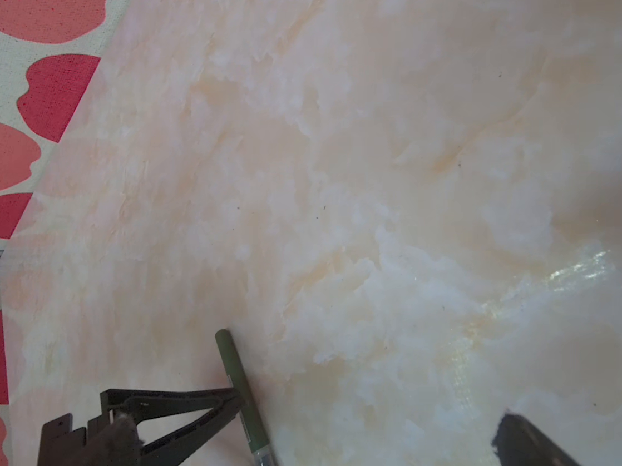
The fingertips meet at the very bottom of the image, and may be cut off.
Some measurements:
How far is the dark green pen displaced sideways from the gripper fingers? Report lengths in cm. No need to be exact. Around 4 cm left.
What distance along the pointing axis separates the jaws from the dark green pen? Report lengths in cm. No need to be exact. Something like 11 cm.
